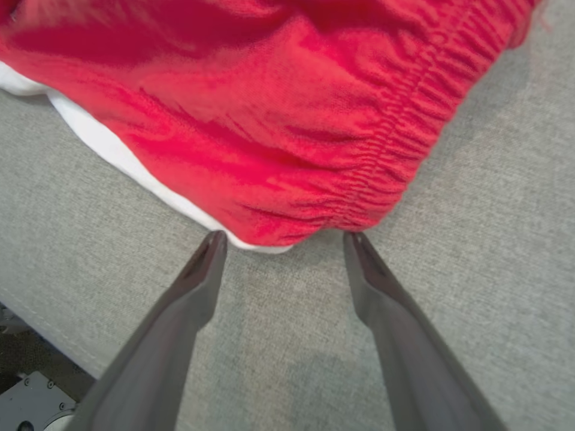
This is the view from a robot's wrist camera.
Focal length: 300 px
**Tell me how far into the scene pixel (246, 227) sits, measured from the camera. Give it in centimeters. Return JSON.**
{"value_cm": 11.0}

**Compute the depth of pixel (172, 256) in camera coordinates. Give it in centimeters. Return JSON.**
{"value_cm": 11.8}

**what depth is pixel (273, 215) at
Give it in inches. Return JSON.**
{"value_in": 4.3}

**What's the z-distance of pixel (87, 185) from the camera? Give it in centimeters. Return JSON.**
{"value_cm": 13.4}

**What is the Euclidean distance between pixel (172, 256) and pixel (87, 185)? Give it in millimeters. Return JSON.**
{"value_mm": 59}

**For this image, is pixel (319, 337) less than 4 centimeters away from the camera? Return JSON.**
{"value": false}

